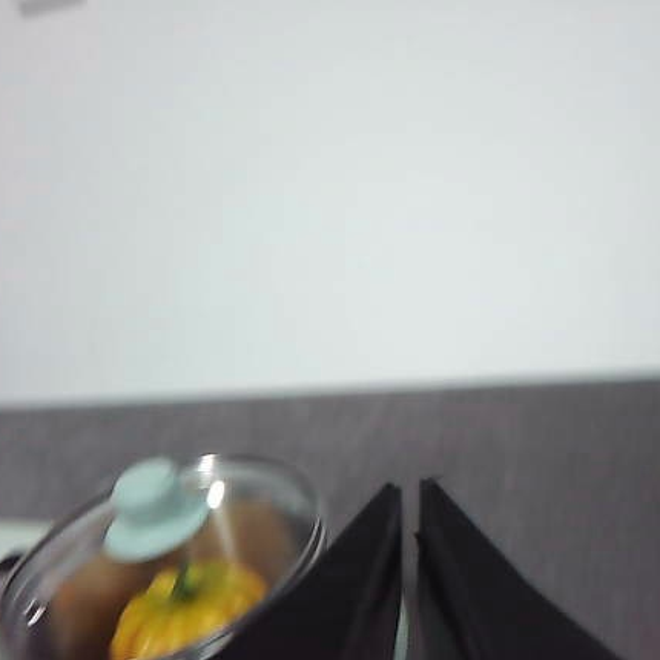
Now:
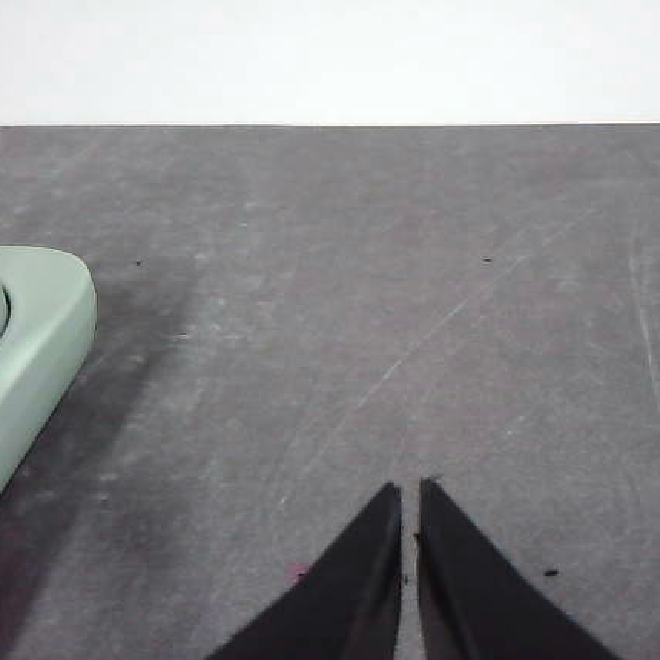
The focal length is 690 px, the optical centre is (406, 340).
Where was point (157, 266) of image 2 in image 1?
hidden
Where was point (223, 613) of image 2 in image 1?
out of view
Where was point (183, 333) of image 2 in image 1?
hidden
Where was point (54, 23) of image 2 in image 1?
[349, 315]
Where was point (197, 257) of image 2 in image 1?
hidden
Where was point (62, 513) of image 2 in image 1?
out of view
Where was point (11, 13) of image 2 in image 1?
[319, 310]
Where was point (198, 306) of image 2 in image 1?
hidden
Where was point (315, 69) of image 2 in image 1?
[556, 334]
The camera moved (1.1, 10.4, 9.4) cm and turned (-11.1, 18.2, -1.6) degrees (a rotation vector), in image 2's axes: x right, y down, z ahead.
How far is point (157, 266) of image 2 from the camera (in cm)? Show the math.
In image 1: hidden, so can't triangulate
Depth by eye ≈ 44.0 cm
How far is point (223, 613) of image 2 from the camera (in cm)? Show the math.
In image 1: out of view, so can't triangulate
Depth by eye ≈ 23.6 cm
